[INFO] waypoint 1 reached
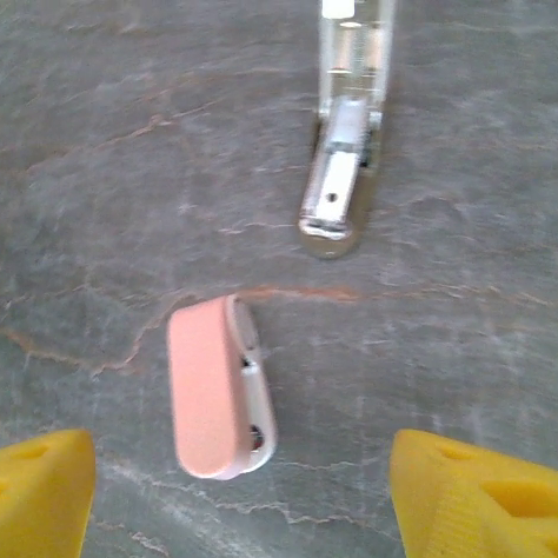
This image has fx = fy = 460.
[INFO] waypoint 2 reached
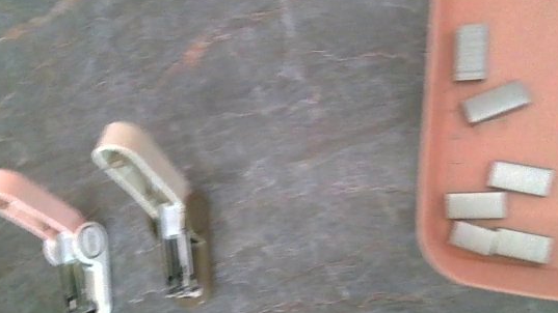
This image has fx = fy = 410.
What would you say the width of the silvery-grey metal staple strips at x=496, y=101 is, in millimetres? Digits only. 13
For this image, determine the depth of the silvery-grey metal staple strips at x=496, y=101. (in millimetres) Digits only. 183
